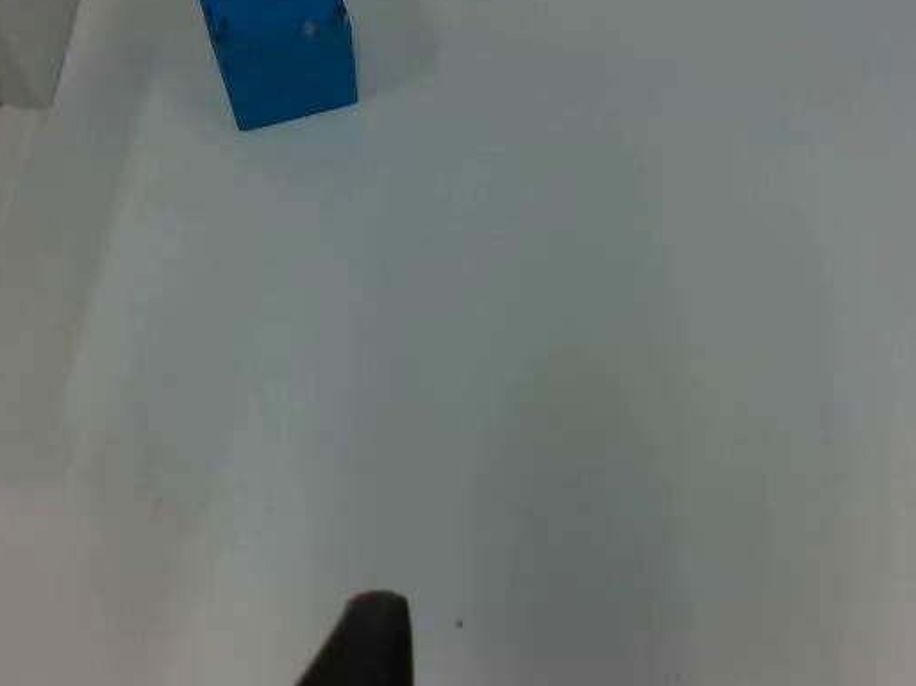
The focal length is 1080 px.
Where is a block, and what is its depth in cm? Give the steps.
Location: (274, 27)
Edge pixels: (213, 44), (345, 7)
Size in pixels = √((345 − 213)² + (44 − 7)²) = 137 px
Real size ≈ 4.9 cm
Distance = focal length × real size / size in pixels = 1080 × 4.9 / 137 = 38.6 cm
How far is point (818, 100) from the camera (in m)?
0.438
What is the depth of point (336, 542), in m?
0.363
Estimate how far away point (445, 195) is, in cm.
41.7
